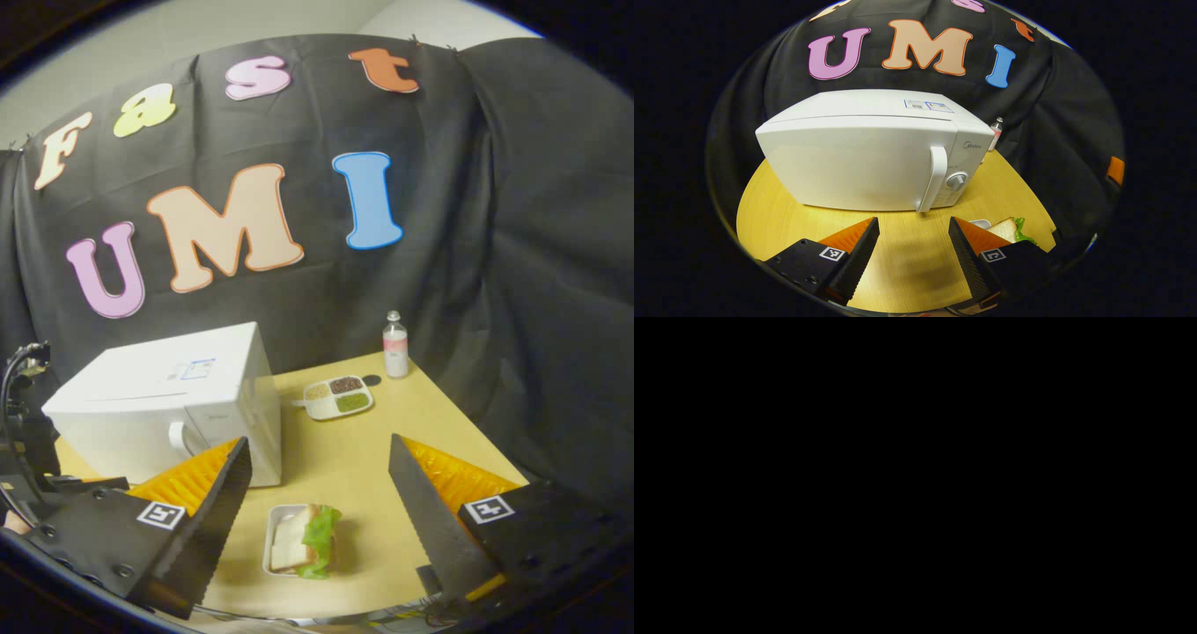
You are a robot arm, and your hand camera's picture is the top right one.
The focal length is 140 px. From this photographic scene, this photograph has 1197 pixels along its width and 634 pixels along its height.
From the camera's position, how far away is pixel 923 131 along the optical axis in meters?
0.18

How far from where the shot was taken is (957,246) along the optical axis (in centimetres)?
10.3

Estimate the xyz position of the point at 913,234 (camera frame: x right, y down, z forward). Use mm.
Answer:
(-6, 182, 273)

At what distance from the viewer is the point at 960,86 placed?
513 mm

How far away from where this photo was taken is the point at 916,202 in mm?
293

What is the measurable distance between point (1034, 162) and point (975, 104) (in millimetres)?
555

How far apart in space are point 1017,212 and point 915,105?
18.17 inches

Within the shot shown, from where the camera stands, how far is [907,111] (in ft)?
0.67

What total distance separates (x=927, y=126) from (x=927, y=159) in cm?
5.8

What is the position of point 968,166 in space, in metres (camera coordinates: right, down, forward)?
(0.094, 0.010, 0.241)

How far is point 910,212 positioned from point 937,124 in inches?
9.63

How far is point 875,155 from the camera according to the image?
0.19m

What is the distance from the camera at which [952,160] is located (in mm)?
225

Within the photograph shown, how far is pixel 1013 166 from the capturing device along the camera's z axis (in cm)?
83.6

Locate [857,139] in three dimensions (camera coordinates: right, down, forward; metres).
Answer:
(-0.076, -0.032, 0.173)

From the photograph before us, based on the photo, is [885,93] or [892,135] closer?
[892,135]

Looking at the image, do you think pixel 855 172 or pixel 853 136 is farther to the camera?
pixel 855 172

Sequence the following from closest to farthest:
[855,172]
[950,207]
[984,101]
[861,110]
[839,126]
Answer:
[839,126] → [861,110] → [855,172] → [950,207] → [984,101]

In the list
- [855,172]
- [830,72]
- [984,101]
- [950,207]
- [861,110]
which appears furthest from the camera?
[984,101]

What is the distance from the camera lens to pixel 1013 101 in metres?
0.53

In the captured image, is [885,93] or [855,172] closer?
[855,172]

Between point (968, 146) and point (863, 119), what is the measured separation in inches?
6.23

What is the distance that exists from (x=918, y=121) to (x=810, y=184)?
240 mm
